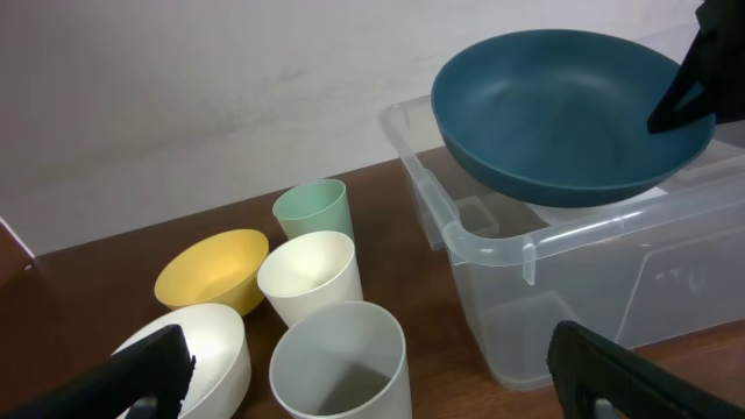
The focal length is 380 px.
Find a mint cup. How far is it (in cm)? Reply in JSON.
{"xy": [298, 205], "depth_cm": 39.7}
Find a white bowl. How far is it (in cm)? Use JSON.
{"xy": [211, 321], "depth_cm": 32.6}
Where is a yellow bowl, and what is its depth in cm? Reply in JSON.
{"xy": [207, 275], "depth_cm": 42.9}
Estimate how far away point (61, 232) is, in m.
0.62
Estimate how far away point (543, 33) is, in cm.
34.2
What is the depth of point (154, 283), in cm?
47.4
